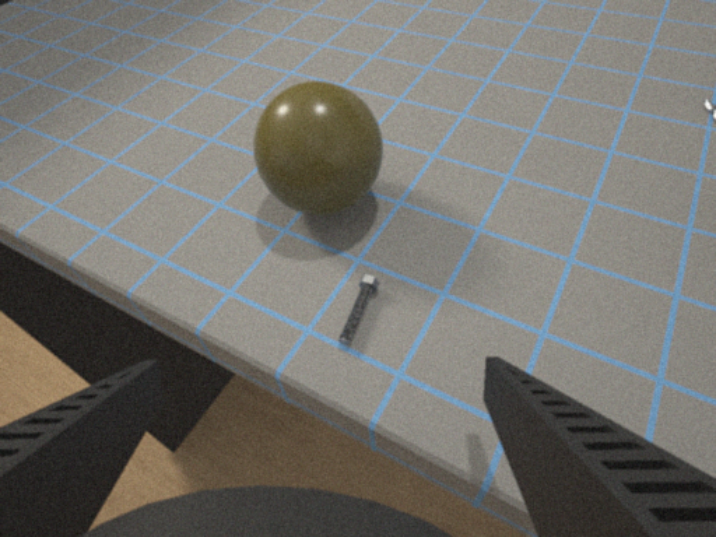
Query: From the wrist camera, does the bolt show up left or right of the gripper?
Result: Should be right.
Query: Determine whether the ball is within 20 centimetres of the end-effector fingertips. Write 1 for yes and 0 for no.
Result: 1
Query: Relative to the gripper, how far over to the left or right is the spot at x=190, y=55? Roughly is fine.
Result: Close to 12 centimetres to the left.
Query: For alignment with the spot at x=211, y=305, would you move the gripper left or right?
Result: Left.
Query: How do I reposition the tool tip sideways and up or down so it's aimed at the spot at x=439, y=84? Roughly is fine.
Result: 7 centimetres to the right and 11 centimetres up in the gripper's frame.
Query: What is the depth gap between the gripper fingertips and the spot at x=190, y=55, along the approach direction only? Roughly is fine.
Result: Something like 26 centimetres.
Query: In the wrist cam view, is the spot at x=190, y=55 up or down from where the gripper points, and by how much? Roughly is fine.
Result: 14 centimetres up in the wrist view.
